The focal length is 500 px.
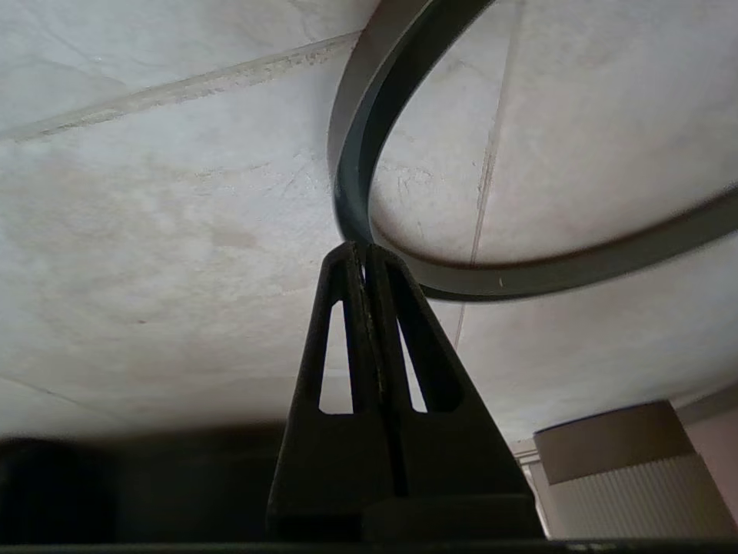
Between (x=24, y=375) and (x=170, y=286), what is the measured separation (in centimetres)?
14.3

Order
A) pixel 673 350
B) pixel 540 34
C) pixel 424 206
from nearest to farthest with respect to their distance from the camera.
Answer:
pixel 540 34 → pixel 424 206 → pixel 673 350

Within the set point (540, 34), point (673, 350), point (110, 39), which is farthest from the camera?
point (673, 350)

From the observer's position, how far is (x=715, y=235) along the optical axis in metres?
0.29

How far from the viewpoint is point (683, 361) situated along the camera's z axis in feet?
2.31

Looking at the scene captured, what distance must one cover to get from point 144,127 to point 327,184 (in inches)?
2.84

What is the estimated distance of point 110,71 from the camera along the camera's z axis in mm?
132

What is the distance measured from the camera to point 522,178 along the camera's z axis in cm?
22.7

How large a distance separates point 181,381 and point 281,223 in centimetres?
21.0

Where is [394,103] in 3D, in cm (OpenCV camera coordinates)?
(0.7, -5.2, 15.1)

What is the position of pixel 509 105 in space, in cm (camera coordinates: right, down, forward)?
(5.0, -6.2, 18.4)

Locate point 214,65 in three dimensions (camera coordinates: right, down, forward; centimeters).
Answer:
(-4.4, -6.0, 13.9)

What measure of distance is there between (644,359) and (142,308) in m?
0.61

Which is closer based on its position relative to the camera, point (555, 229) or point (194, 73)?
point (194, 73)

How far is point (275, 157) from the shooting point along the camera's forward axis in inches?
7.04

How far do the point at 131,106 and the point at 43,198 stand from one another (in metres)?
0.06

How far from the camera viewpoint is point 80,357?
11.48 inches

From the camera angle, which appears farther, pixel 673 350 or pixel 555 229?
pixel 673 350

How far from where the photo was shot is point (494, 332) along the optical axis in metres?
0.42

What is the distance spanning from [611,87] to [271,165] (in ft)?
0.41

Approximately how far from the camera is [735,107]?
0.22m

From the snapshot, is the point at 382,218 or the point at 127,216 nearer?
the point at 127,216

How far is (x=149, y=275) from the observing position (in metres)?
0.23
